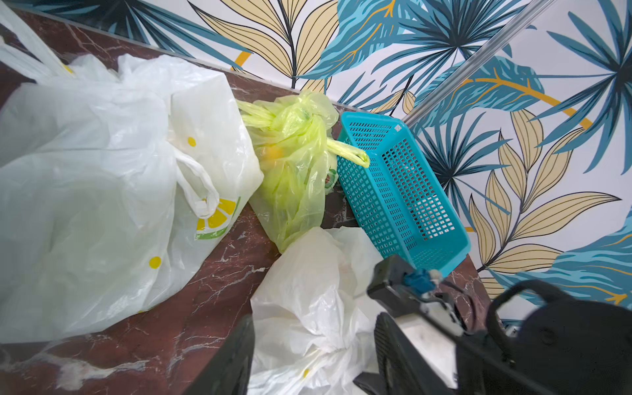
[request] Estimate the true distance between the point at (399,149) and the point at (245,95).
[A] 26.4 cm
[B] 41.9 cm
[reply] [B] 41.9 cm
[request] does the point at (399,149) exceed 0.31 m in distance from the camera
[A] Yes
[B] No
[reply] [A] Yes
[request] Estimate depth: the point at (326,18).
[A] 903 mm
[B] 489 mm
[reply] [B] 489 mm
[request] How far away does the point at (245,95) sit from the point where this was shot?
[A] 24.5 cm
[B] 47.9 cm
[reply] [B] 47.9 cm
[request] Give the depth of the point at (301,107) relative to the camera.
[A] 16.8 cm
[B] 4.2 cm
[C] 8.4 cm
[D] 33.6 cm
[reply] [D] 33.6 cm
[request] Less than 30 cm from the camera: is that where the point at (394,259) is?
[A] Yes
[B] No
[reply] [A] Yes
